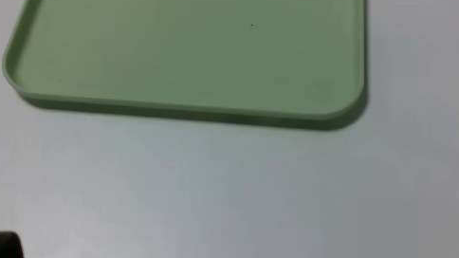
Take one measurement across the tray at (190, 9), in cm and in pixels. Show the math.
Real span ≈ 26.4 cm
Edge pixels: (23, 11), (364, 11)
Span in pixels = 364 - 23 = 341 px
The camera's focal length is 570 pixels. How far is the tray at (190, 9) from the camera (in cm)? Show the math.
Depth = focal length · real span / span in pixels = 570 · 26.4 / 341 = 44.1 cm
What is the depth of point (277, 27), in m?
0.45
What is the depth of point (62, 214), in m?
0.37
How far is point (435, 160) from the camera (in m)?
0.39
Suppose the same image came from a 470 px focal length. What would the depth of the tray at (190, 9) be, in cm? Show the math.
Depth = focal length · real span / span in pixels = 470 · 26.4 / 341 = 36.4 cm
